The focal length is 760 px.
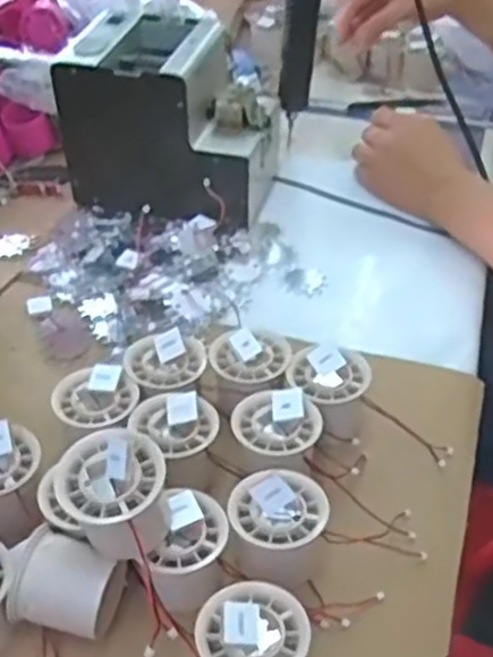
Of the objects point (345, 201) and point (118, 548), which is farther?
point (345, 201)

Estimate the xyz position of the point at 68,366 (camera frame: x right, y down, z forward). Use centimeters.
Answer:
(-13.8, 3.0, 58.5)

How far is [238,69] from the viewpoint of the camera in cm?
102.9

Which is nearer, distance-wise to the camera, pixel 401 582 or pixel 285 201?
pixel 401 582

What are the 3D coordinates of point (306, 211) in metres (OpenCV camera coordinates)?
(0.059, -0.115, 0.777)

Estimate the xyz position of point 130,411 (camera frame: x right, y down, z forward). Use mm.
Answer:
(-76, 55, 492)

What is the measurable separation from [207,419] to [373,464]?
11.6 cm

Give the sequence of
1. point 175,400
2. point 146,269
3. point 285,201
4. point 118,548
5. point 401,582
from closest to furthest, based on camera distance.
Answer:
point 118,548 → point 401,582 → point 175,400 → point 146,269 → point 285,201

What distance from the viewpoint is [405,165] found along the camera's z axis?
75.7 centimetres

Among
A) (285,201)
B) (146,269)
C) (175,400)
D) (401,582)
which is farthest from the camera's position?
(285,201)

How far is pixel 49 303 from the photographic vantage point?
0.648 metres

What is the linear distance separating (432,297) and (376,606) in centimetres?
32.2

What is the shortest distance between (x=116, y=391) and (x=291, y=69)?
1.503ft

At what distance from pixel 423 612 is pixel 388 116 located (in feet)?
1.756

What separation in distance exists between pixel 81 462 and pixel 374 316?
34.1 cm

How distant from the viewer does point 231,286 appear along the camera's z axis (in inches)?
26.25

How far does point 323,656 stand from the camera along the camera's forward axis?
0.403 meters

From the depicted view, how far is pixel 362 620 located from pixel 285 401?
0.144 meters

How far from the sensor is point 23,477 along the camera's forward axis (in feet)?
1.478

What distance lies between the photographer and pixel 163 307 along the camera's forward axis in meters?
0.632

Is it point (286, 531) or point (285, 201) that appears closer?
point (286, 531)

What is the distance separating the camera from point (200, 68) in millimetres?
684

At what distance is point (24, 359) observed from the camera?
0.604 meters
